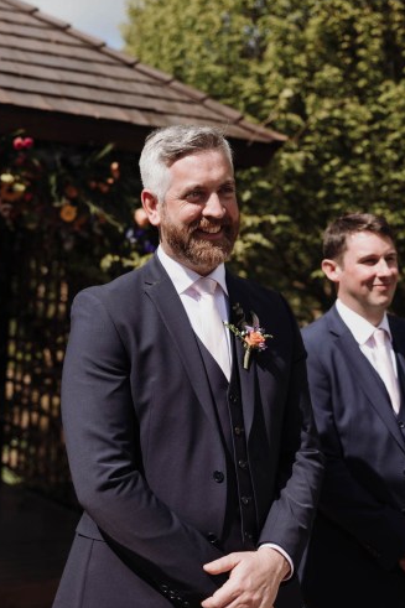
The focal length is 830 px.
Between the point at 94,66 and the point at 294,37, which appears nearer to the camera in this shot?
the point at 94,66

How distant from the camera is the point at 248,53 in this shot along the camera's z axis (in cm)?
1084

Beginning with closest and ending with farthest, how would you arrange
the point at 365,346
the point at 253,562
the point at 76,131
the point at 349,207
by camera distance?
the point at 253,562
the point at 365,346
the point at 76,131
the point at 349,207

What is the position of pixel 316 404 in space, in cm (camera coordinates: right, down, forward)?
(44, 39, 319)

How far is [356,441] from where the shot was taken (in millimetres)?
3139

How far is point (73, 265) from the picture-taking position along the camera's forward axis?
6.07 meters

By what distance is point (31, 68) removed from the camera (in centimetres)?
560

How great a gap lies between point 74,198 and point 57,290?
1351 millimetres

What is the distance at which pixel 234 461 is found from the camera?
2.31 m

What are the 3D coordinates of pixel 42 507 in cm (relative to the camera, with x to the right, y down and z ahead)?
(-133, 169, 687)

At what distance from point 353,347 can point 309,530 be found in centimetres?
107

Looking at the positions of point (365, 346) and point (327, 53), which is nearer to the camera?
point (365, 346)

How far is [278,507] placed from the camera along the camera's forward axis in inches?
93.3

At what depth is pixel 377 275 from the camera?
10.8 ft

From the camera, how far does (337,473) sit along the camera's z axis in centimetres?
305

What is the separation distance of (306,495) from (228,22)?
9200mm

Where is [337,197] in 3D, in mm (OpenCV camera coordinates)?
(1581, -1248, 9704)

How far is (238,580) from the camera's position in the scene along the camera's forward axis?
2121mm

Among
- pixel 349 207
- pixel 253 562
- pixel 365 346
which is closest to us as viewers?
pixel 253 562

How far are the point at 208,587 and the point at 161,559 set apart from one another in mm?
149

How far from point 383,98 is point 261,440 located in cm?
743

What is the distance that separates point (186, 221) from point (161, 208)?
96 millimetres

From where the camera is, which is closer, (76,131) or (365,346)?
(365,346)
